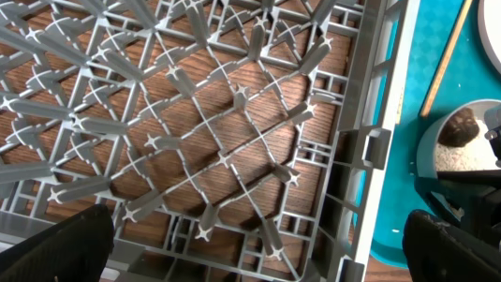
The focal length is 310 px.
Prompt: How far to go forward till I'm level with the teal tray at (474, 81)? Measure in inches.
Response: That'd be 9.5 inches.

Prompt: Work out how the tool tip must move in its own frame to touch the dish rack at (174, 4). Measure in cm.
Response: Using the gripper's own axes, the move from the fingertips to the dish rack at (174, 4) is 8.4 centimeters to the left, 3.8 centimeters up and 24.8 centimeters forward.

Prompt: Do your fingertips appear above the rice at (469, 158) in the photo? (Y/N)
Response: N.

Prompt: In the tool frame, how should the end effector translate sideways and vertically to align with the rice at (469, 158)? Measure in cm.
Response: Aligning the claw with the rice at (469, 158) in the tool frame takes 21.9 centimeters to the right and 10.7 centimeters down.

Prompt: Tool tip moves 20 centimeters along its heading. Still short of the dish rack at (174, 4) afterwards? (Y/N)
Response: Y

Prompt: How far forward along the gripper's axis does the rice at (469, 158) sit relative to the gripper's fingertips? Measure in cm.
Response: Close to 19.1 centimeters.

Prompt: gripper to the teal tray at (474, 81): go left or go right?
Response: The teal tray at (474, 81)? right.

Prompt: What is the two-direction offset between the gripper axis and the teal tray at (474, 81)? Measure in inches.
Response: Aligning the claw with the teal tray at (474, 81) in the gripper frame takes 9.3 inches to the right and 1.6 inches down.

